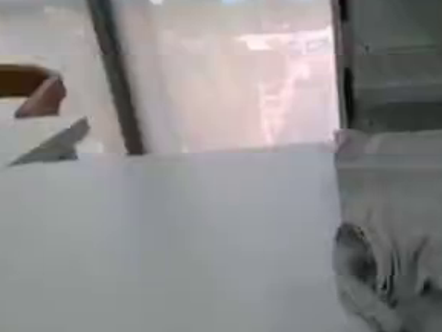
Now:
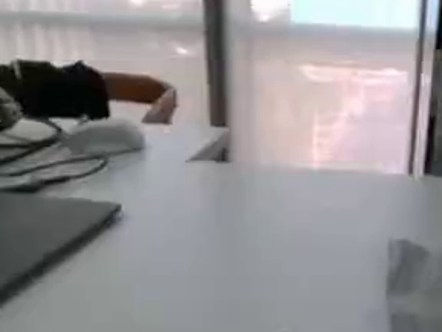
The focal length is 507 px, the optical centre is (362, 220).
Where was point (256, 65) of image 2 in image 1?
[160, 39]
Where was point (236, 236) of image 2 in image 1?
[22, 274]
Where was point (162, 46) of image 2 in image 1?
[42, 28]
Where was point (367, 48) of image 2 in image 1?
[277, 0]
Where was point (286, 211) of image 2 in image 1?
[115, 221]
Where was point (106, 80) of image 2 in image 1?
out of view
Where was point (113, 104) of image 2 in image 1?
out of view
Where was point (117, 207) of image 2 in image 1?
out of view
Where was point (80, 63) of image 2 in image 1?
out of view
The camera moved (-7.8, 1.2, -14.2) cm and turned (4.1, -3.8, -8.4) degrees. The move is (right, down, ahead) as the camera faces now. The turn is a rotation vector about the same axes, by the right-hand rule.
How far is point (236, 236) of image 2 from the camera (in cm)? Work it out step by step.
In image 1: (22, 274)
Lens distortion: small
With the camera's turn undone = (22, 274) rotated by (-4.1, 3.8, 8.4) degrees = (60, 262)
Disparity in x = 60 - 236 = -176 px
Pixels from centre = 60 - 362 = -302 px
Depth = (focal length * move right - pixels from centre * move ahead) / disparity = (507 * (-7.8) - (-302) * (-14.2)) / (-176) = (-3954.6 - 4288.4) / (-176) = -8243 / (-176) = 46.8 cm
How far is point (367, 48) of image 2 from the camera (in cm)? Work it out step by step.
In image 1: (277, 0)
Lens distortion: small
With the camera's turn undone = (277, 0) rotated by (-4.1, 3.8, 8.4) degrees = (342, 36)
Disparity in x = 342 - 367 = -25 px
Pixels from centre = 342 - 362 = -20 px
Depth = (focal length * move right - pixels from centre * move ahead) / disparity = (507 * (-7.8) - (-20) * (-14.2)) / (-25) = (-3954.6 - 284) / (-25) = -4238.6 / (-25) = 169.5 cm
